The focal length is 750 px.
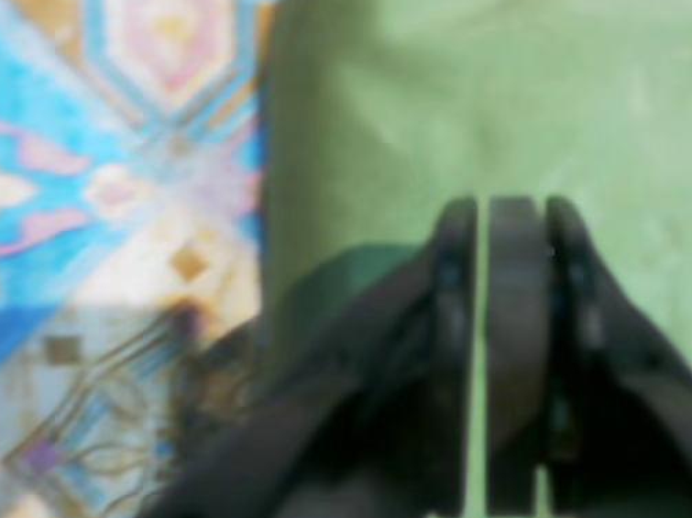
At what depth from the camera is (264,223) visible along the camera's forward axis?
0.632ft

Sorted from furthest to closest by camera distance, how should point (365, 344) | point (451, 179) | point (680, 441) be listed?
point (451, 179) → point (365, 344) → point (680, 441)

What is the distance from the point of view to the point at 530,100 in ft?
0.567

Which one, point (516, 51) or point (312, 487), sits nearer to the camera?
point (312, 487)

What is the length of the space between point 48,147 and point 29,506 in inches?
3.27

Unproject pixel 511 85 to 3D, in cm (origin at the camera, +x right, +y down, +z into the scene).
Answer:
(3.9, -4.1, 17.2)

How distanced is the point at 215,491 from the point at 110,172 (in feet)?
0.432

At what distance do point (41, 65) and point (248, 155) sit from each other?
4.7cm

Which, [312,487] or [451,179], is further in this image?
[451,179]

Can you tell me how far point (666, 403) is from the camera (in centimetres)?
7.3

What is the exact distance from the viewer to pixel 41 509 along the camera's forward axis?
0.191 meters

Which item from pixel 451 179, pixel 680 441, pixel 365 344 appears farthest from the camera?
pixel 451 179

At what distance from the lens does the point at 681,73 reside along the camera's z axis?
0.574 ft

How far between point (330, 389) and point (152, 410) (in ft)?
0.392

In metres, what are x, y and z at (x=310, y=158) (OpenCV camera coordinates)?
(-0.007, -0.023, 0.178)

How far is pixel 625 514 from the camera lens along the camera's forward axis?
80 millimetres

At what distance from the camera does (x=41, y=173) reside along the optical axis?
0.188 m

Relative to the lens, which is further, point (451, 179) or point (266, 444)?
point (451, 179)

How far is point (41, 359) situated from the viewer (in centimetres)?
18.9

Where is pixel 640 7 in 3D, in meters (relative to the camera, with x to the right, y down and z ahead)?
(0.072, -0.062, 0.176)

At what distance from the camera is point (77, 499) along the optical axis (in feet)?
0.627

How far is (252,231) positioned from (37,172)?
0.048m

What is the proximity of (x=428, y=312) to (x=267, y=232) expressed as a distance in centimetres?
10.4
